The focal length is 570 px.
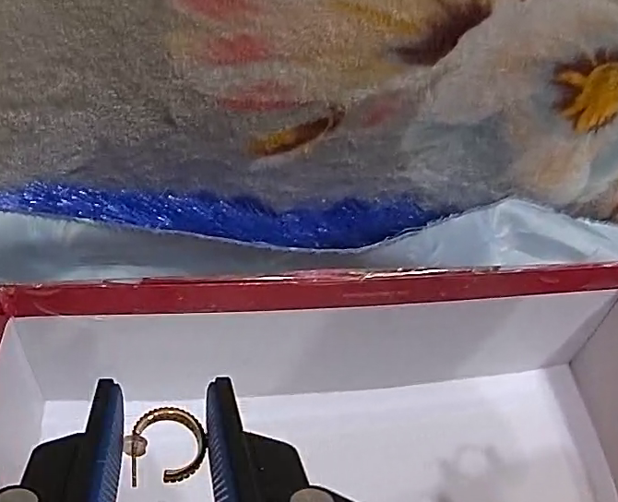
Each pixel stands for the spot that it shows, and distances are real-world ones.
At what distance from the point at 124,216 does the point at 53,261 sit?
0.05 m

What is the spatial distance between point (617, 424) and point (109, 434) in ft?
0.98

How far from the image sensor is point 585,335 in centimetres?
31.1

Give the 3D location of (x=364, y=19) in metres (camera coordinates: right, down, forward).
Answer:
(0.032, -0.111, 0.263)

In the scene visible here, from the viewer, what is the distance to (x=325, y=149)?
1.081 ft

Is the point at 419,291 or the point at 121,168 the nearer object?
the point at 419,291

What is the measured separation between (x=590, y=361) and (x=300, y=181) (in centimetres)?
21.3

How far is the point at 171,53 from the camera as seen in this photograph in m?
0.26

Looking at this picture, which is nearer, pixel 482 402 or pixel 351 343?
pixel 351 343

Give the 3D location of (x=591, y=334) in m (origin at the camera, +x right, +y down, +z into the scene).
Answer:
(0.174, 0.049, 0.312)

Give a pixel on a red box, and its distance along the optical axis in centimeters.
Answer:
(439, 285), 25.0 centimeters

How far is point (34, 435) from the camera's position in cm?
24.0

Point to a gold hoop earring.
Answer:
(176,448)

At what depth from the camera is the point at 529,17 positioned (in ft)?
0.91

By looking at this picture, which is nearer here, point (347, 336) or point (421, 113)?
point (347, 336)

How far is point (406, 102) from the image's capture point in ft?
1.02

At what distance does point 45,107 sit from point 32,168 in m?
0.05

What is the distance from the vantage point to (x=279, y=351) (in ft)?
0.85

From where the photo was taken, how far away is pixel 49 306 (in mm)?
216
